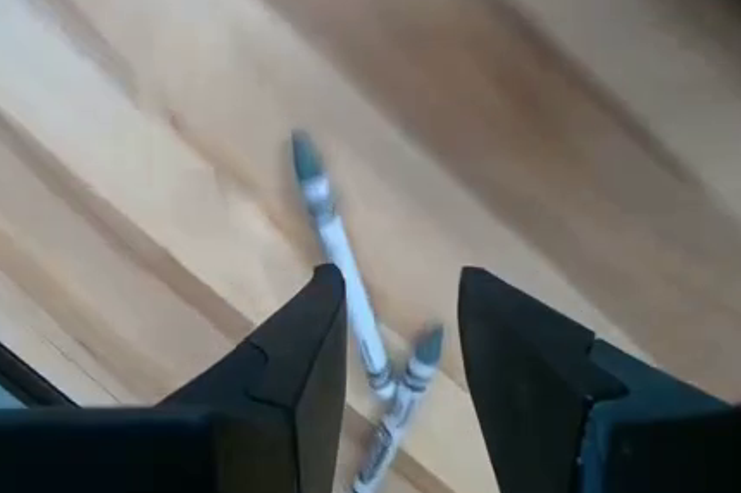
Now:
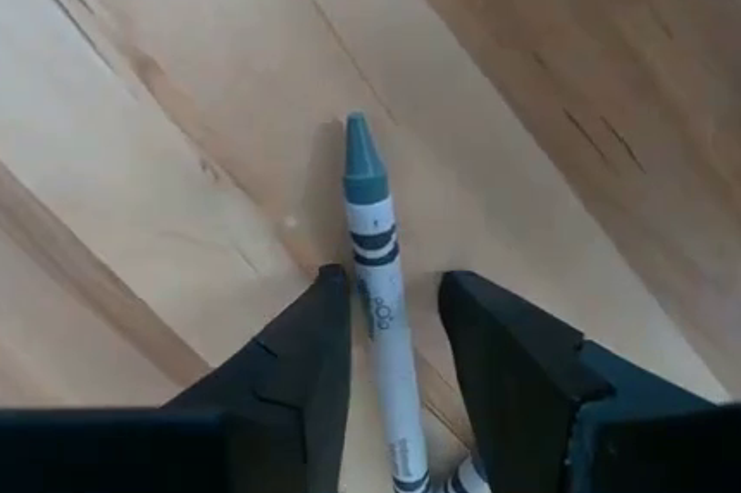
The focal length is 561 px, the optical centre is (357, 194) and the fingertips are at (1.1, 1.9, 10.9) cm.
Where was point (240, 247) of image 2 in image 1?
[248, 228]
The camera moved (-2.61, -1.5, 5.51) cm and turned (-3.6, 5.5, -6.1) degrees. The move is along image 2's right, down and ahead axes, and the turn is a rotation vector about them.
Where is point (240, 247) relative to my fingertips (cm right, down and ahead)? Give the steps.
Match in image 1: (248, 228)
Lens distortion: small
With the camera's turn undone = (248, 228) rotated by (3.6, -5.5, 6.1) degrees = (190, 178)
Disparity in y = 178 − 247 = -69 px
Pixels from centre = 178 − 194 = -16 px
Depth = (focal length × move down − pixels from centre × move ahead) / disparity = (561 × (-1.5) − (-16) × 5.51) / (-69) = (-841.5 − (-88.16)) / (-69) = -753.34 / (-69) = 10.9 cm
Right of the camera = (x − centre x) × depth / focal length = (240 − 357) × 10.9 / 561 = -2.3 cm
Down from the camera = (y − centre y) × depth / focal length = (247 − 194) × 10.9 / 561 = 1.0 cm
From the fingertips = (right, down, depth) − fingertips = (-2.3, 1.0, 10.9) − (1.1, 1.9, 10.9) = (-3.4, -0.9, 0.0) cm
Between the fingers? maybe
